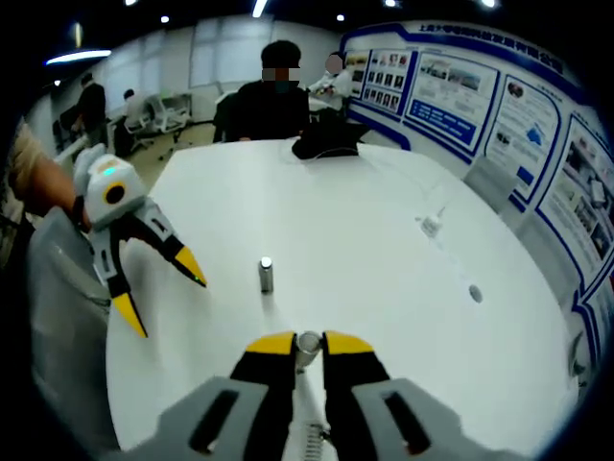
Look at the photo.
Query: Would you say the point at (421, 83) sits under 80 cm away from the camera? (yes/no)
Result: no
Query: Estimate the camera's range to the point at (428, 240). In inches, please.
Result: 14.3 in
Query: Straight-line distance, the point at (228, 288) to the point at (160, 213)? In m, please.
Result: 0.127 m
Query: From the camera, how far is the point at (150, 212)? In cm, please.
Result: 18.0 cm
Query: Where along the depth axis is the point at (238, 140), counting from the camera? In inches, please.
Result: 38.2 in
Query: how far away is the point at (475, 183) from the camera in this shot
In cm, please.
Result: 129.4 cm
